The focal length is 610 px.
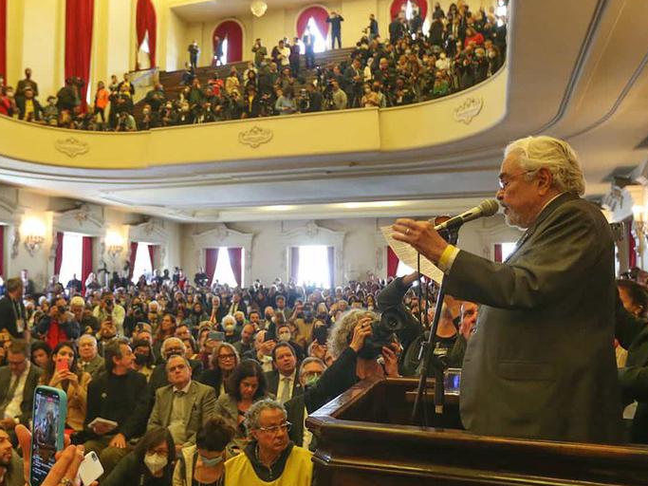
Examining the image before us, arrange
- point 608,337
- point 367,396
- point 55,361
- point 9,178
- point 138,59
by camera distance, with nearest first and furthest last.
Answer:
point 608,337
point 367,396
point 55,361
point 9,178
point 138,59

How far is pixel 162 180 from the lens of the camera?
1120 cm

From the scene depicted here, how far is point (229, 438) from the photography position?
2803mm

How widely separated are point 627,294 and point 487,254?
45.5 ft

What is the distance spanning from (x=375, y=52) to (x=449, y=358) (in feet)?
28.7

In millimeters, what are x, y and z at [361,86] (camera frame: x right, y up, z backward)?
(517, 2350, -9420)

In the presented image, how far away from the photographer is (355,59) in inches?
404

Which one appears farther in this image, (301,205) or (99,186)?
(301,205)

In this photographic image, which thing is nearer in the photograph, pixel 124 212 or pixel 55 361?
pixel 55 361

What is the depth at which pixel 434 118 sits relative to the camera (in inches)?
333

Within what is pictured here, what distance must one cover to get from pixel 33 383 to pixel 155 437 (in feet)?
5.42

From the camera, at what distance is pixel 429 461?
115cm

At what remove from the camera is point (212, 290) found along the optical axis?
15003mm

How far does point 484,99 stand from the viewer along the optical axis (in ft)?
24.0

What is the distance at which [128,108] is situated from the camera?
10.3 metres

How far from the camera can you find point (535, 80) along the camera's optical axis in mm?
5713

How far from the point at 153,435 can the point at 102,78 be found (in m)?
12.7

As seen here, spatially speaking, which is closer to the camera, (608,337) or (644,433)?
(608,337)

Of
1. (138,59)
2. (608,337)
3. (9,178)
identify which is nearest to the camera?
(608,337)

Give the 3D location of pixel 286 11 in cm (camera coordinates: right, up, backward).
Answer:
(-113, 678, -1800)

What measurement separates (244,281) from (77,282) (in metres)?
7.46

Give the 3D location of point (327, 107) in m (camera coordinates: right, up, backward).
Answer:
(0.02, 2.02, -9.24)

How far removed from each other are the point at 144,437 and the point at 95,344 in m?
1.75
